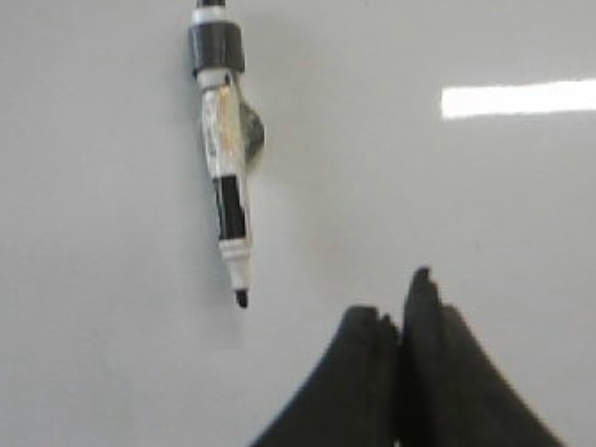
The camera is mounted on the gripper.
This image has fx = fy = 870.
- From this vantage point, how far off is the spot at pixel (x=525, y=31) (centimetres)? Roughly is fine.
= 40
- How far away does the spot at pixel (x=174, y=100) sit from the point where this was shot (centimetres)? Roughly is fine.
= 42
- Is the separation between the spot at pixel (x=478, y=265) and the camera under 84 cm? Answer yes or no.
= Yes.
- So how far away from us is the spot at pixel (x=490, y=307) in this picture (centimetres)? Roughly is fine.
= 41
- Let me know the depth of the spot at pixel (x=364, y=174). (Unit: centimetres) Roughly is fine.
= 41
